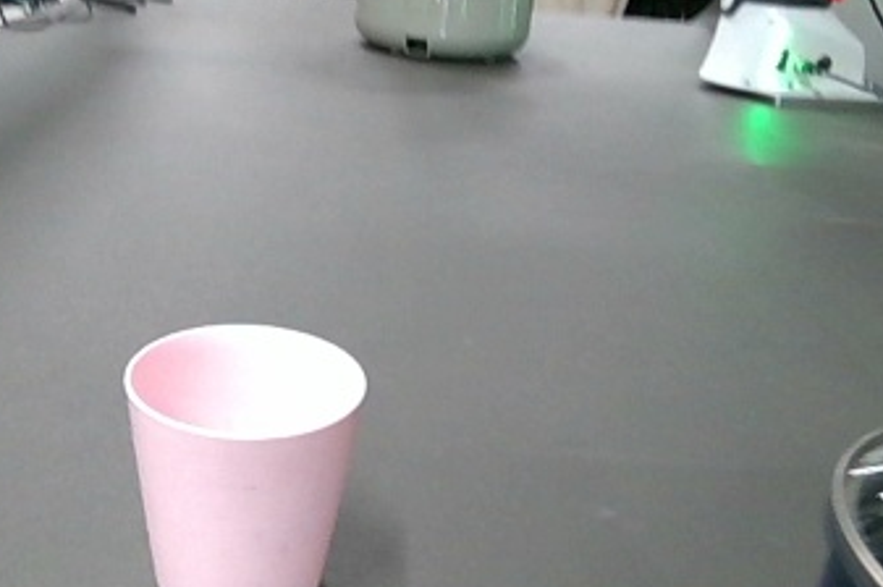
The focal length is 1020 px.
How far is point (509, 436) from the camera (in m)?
0.461
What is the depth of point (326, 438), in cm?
30.2
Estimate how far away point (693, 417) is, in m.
0.489
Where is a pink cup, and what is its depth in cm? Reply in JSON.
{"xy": [242, 410], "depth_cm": 35.8}
